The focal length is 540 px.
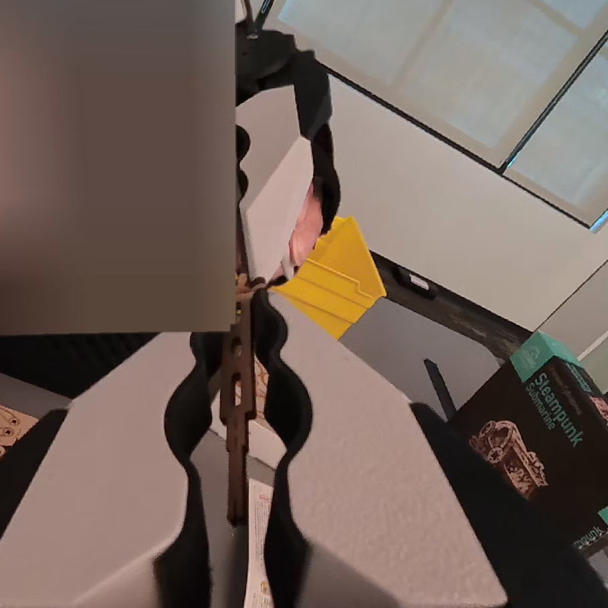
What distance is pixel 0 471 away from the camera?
0.075 meters

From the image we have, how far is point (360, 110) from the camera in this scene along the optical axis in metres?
2.944

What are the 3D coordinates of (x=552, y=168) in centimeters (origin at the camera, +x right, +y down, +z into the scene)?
(134.9, -73.4, 329.7)

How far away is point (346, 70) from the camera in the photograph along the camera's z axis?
2887 mm

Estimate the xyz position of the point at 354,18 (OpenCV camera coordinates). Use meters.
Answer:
(0.210, -1.363, 2.779)

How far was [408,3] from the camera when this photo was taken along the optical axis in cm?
277.6

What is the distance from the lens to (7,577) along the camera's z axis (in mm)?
60

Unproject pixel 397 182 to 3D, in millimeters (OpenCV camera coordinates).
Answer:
(485, -656, 3165)

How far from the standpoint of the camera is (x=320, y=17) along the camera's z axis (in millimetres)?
2753

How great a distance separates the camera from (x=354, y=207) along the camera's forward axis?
319.6 centimetres

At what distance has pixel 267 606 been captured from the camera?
1.109ft

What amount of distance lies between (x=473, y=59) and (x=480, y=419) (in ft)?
9.162

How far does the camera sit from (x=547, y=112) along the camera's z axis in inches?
122.74
